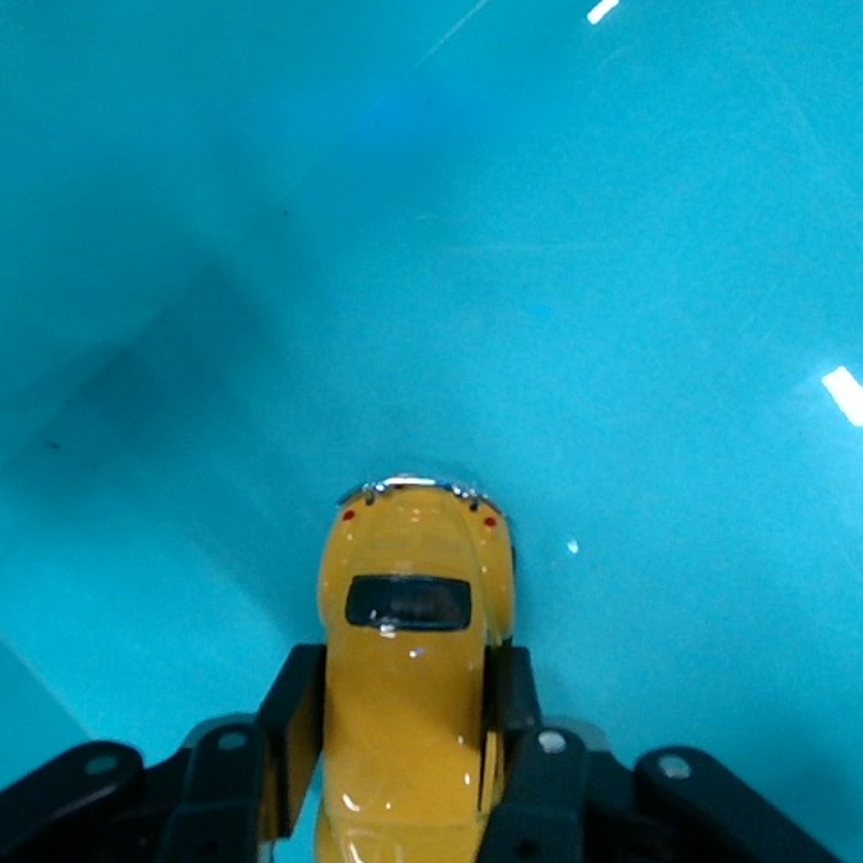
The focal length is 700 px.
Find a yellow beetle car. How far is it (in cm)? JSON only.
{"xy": [416, 576], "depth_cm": 14.4}
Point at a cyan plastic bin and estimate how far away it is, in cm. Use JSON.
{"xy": [229, 261], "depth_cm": 17.0}
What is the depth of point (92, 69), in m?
0.100
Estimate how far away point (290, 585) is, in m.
0.186
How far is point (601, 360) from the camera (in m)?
0.164
